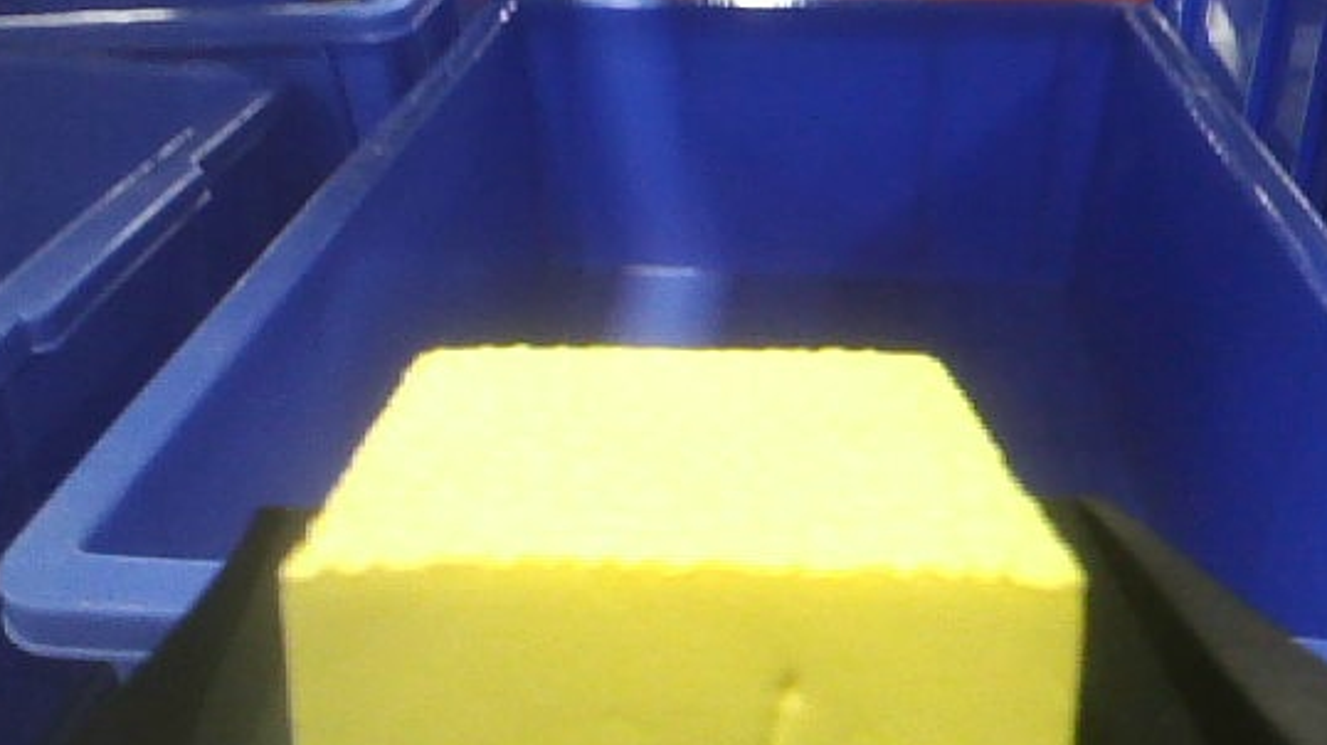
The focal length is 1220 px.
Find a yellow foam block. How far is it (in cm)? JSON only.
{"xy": [640, 615], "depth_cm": 7.0}
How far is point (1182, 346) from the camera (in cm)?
50.7
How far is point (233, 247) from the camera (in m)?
0.544
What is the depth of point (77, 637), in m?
0.282
